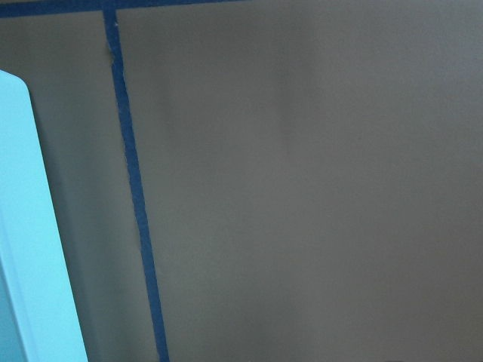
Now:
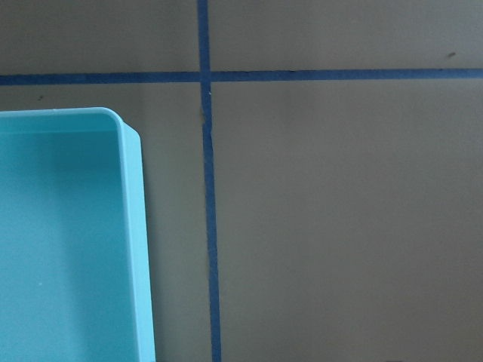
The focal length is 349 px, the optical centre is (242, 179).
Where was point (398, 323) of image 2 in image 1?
[361, 281]
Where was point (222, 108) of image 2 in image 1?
[133, 43]
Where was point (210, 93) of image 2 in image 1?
[116, 24]
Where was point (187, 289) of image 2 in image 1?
[116, 264]
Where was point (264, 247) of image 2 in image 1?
[202, 209]
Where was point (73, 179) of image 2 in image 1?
out of view
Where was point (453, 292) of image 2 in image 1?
[422, 243]
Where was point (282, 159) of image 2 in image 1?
[214, 102]
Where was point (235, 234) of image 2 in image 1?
[166, 197]
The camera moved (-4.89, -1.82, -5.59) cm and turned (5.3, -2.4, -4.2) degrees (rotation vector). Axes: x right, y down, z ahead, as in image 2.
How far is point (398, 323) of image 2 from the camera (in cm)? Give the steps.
Match in image 1: (361, 281)
Lens distortion: small
Corrected for the turn = (361, 281) rotated by (-5.3, 2.4, 4.2) degrees = (372, 329)
Parallax in x = 372 − 398 = -26 px
Pixels from centre = 372 − 242 = 130 px
Depth = (focal length × move right − pixels from centre × move ahead) ÷ parallax = (349 × (-4.89) − 130 × (-5.59)) ÷ (-26) = (-1706.61 − (-726.7)) ÷ (-26) = -979.91 ÷ (-26) = 37.7 cm
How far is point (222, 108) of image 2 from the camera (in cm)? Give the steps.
Match in image 1: (133, 43)
Lens distortion: small
Corrected for the turn = (133, 43) rotated by (-5.3, 2.4, 4.2) degrees = (161, 74)
Parallax in x = 161 − 222 = -61 px
Pixels from centre = 161 − 242 = -81 px
Depth = (focal length × move right − pixels from centre × move ahead) ÷ parallax = (349 × (-4.89) − (-81) × (-5.59)) ÷ (-61) = (-1706.61 − 452.79) ÷ (-61) = -2159.4 ÷ (-61) = 35.4 cm
